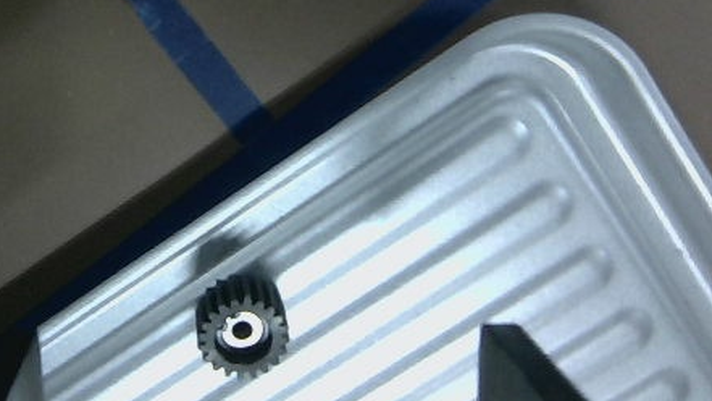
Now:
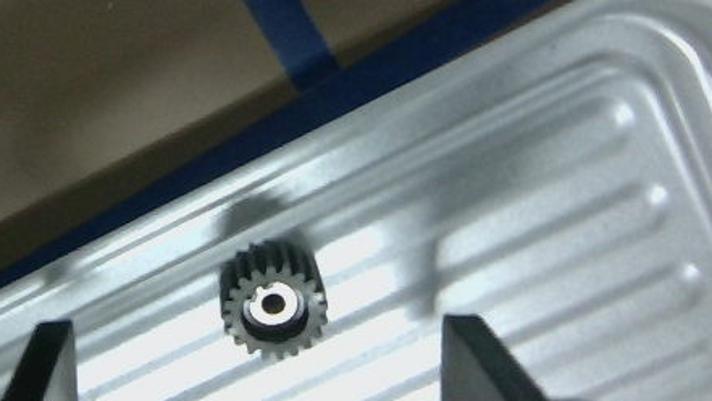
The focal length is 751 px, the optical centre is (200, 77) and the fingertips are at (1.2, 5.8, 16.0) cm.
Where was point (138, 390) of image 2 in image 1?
out of view
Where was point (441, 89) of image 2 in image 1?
[364, 125]
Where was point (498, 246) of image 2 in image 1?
[429, 254]
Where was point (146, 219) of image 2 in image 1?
[129, 268]
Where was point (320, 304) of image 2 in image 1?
[281, 326]
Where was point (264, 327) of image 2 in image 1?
[237, 350]
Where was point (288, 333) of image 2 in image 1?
[257, 354]
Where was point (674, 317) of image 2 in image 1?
[592, 295]
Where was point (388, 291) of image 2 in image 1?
[341, 305]
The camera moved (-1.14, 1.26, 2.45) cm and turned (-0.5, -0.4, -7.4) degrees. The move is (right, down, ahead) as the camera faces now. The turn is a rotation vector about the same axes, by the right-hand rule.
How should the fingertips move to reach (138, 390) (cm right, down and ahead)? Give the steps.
Match in image 1: out of view, so can't triangulate
Estimated depth ~ 16.6 cm
Right of the camera = (x - centre x) * depth / focal length = (138 - 200) * 16.6 / 751 = -1.4 cm
Down from the camera = (y - centre y) * depth / focal length = (390 - 77) * 16.6 / 751 = 6.9 cm
From the fingertips = (right, down, depth) - fingertips = (-1.4, 6.9, 16.6) - (1.2, 5.8, 16.0) = (-2.6, 1.1, 0.6) cm
Between the fingers? maybe
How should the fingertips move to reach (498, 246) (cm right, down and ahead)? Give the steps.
Match in image 1: (429, 254)
Lens distortion: small
Without the rotation = (429, 254) rotated by (0.5, 0.4, 7.4) degrees = (410, 276)
Parallax in x = 410 - 498 = -88 px
Pixels from centre = 410 - 200 = 210 px
Depth = (focal length * move right - pixels from centre * move ahead) / parallax = (751 * (-1.14) - 210 * 2.45) / (-88) = (-856.14 - 514.5) / (-88) = -1370.64 / (-88) = 15.6 cm
Right of the camera = (x - centre x) * depth / focal length = (498 - 200) * 15.6 / 751 = 6.2 cm
Down from the camera = (y - centre y) * depth / focal length = (246 - 77) * 15.6 / 751 = 3.5 cm
From the fingertips = (right, down, depth) - fingertips = (6.2, 3.5, 15.6) - (1.2, 5.8, 16.0) = (5.0, -2.3, -0.4) cm
Between the fingers? no
